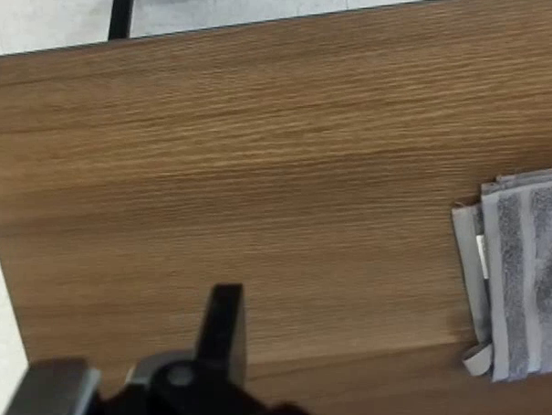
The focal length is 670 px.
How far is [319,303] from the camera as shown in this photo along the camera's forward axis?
595mm

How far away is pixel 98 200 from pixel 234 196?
11.1 cm

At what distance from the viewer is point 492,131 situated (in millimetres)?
546

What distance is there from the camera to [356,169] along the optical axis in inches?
21.91

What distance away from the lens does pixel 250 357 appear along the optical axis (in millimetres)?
614

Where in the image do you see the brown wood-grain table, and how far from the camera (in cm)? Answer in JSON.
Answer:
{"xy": [233, 129], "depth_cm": 54.7}

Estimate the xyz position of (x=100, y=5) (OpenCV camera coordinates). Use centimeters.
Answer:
(-29.4, -33.9, 116.4)

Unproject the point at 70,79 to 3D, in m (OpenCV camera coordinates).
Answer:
(-0.158, -0.099, 0.533)

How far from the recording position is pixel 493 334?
1.899ft

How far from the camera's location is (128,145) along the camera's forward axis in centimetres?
55.0

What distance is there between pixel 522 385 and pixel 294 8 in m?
0.76

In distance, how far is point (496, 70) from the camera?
0.53m

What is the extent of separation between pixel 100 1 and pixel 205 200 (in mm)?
726

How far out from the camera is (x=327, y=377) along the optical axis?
61.9 centimetres

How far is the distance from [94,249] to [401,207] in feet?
0.86
